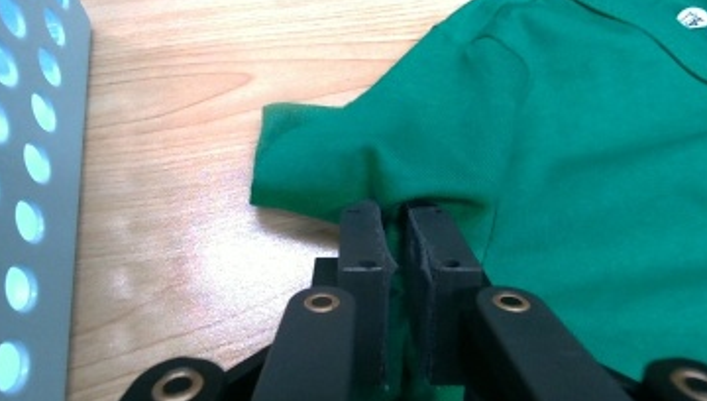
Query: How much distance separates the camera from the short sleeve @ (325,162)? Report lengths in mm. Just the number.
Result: 99
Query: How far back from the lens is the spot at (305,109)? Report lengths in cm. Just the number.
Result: 13.2
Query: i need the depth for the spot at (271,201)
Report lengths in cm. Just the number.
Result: 11.1
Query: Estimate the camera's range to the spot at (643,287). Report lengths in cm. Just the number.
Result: 9.6
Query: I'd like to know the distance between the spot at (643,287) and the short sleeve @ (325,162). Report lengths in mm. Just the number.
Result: 78
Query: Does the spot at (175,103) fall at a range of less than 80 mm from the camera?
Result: no
